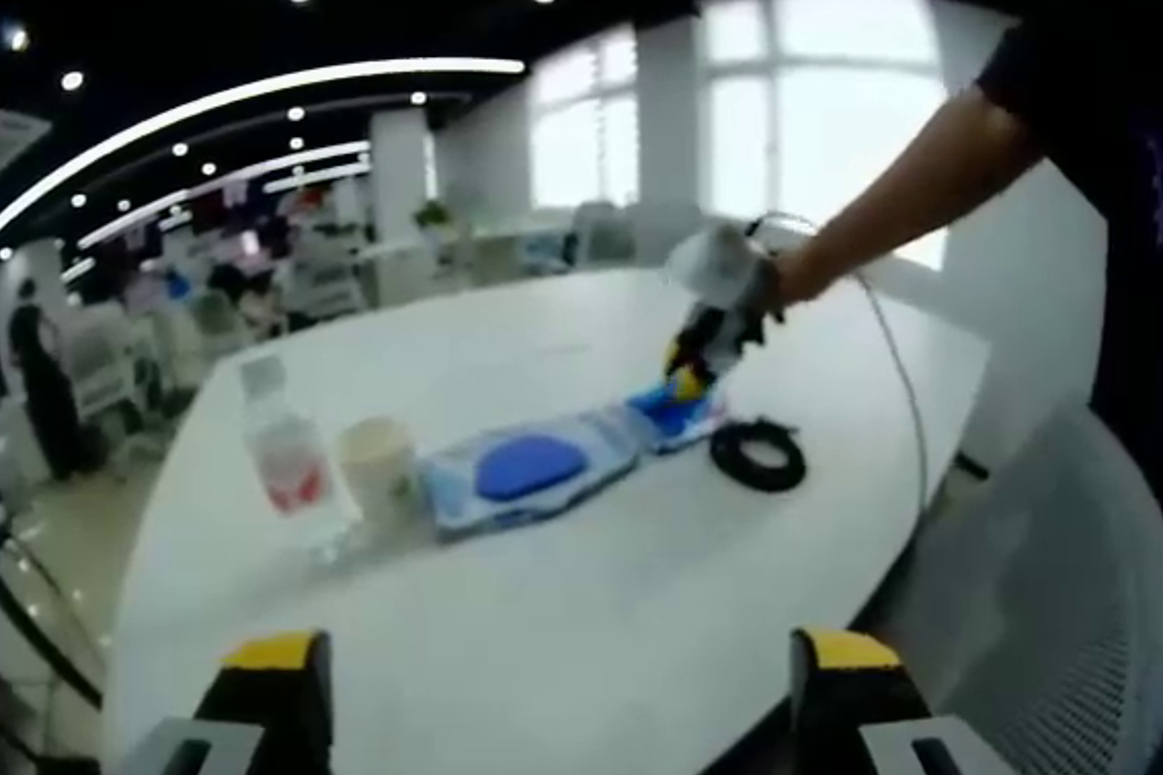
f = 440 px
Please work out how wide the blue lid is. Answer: 11 cm
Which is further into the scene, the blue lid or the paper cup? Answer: The blue lid
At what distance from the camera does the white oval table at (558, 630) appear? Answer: 27 cm
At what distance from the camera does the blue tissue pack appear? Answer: 47 cm
